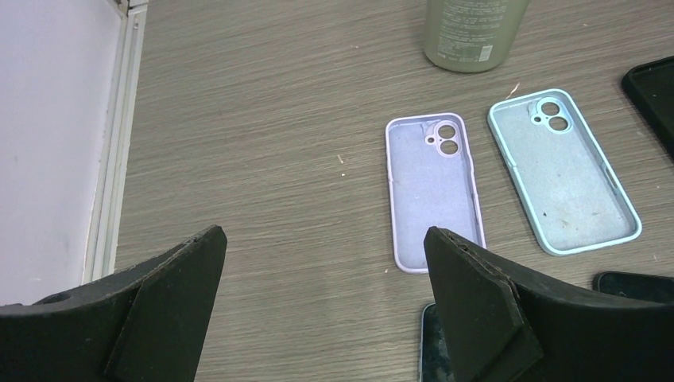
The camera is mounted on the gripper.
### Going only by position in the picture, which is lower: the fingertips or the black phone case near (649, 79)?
In the picture, the fingertips appear lower than the black phone case near (649, 79).

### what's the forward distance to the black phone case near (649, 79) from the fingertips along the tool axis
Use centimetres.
Around 20.4 centimetres to go.

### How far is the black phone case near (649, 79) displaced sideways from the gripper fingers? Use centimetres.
It's 29.8 centimetres right.

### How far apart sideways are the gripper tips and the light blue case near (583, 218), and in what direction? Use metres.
Should be 0.211 metres right.

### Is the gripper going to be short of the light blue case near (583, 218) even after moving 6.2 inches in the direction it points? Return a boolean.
False

